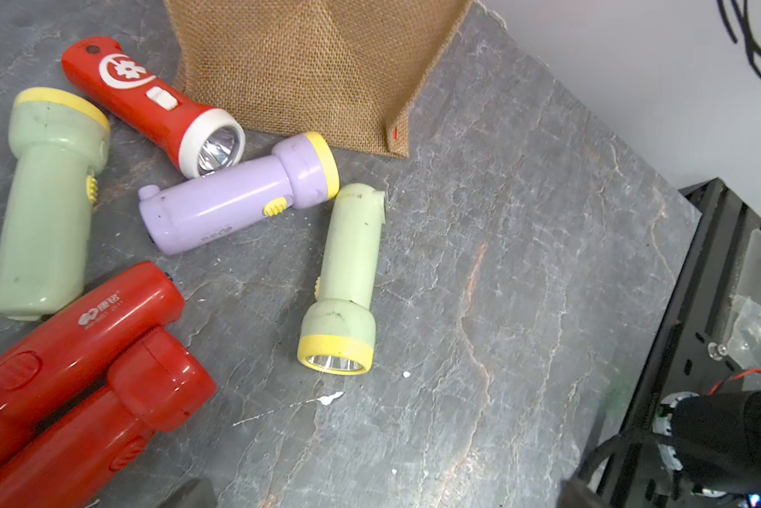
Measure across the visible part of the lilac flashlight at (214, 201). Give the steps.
Physical size ≈ 11.9 cm
Edges: (145, 225), (334, 161)
Size in pixels = √((334 - 145)² + (225 - 161)²) = 200 px
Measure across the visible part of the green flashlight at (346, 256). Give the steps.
Physical size ≈ 12.1 cm
Edges: (333, 373), (355, 184)
Size in pixels = √((355 - 333)² + (373 - 184)²) = 190 px
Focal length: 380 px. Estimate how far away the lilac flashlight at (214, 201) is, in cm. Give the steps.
Depth = focal length · physical size / size in pixels = 380 · 11.9 / 200 = 22.6 cm
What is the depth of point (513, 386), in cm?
28.4
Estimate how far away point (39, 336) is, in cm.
18.2
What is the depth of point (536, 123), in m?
0.391
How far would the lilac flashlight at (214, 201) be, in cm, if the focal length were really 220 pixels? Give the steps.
Depth = focal length · physical size / size in pixels = 220 · 11.9 / 200 = 13.1 cm
